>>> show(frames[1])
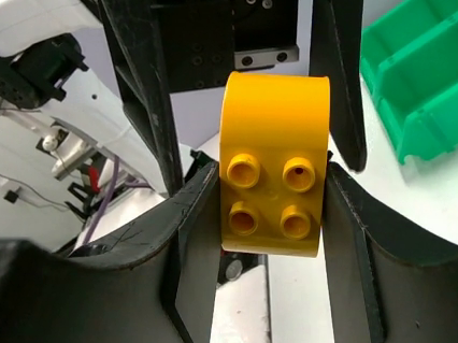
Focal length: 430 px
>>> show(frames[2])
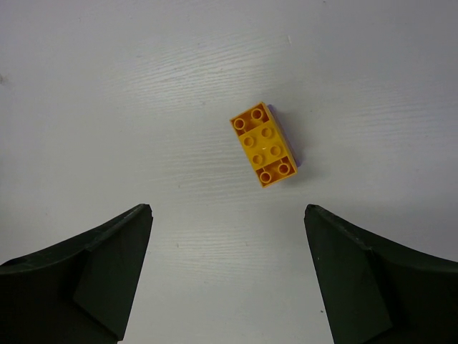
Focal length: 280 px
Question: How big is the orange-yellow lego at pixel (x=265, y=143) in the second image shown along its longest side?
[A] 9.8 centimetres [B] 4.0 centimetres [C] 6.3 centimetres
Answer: [C] 6.3 centimetres

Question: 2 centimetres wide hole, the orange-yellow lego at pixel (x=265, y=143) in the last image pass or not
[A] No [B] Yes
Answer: [A] No

